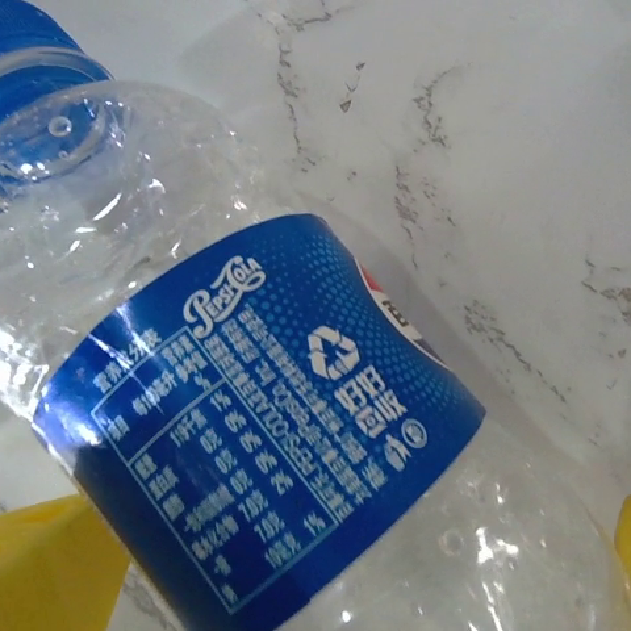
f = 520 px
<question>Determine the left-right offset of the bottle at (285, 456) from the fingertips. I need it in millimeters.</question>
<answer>left 11</answer>
